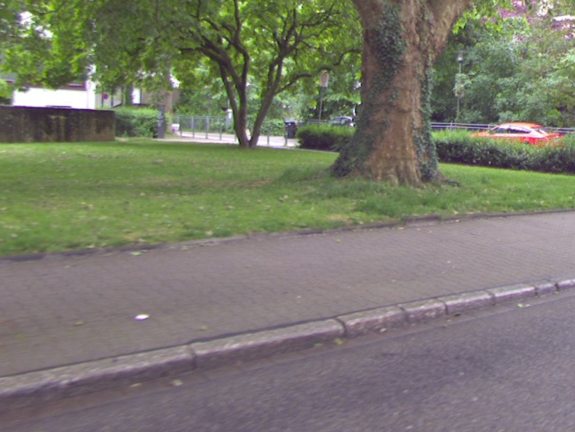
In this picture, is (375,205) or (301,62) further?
(301,62)

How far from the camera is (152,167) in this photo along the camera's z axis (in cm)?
1581

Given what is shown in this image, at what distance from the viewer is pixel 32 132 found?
1033 inches

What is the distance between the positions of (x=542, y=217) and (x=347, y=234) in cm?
359

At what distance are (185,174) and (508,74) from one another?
2344cm

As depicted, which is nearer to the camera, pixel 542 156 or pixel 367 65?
pixel 367 65

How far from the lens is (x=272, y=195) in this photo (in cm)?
1055

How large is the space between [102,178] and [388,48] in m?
5.65

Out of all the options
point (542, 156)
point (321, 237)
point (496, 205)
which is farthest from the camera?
point (542, 156)

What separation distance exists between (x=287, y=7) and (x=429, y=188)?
16304mm

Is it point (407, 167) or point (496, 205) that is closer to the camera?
point (496, 205)

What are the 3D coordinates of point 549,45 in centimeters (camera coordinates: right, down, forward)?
(1121, -698, 2778)

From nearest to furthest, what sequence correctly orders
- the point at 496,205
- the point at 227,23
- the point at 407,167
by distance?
1. the point at 496,205
2. the point at 407,167
3. the point at 227,23

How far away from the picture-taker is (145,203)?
32.3ft

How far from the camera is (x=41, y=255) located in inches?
282

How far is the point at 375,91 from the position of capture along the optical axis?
11683 mm

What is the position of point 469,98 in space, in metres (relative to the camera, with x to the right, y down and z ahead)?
(9.54, -5.88, 34.95)

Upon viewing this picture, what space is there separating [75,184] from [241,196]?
3.33m

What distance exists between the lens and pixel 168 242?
7803mm

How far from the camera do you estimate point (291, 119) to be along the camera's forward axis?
5335 cm

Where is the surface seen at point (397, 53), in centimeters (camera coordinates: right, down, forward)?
(185, -263, 1135)

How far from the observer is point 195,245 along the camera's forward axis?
309 inches

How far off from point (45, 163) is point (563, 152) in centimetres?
1401
